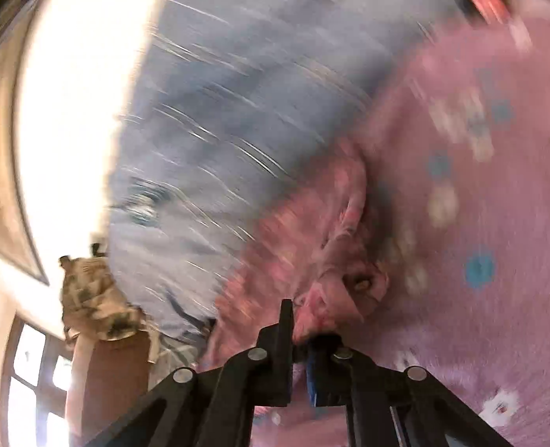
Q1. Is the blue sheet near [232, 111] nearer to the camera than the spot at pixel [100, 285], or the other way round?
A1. the blue sheet near [232, 111]

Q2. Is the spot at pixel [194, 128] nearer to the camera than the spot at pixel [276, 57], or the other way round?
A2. the spot at pixel [276, 57]

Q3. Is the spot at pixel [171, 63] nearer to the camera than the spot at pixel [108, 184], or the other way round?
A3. the spot at pixel [171, 63]

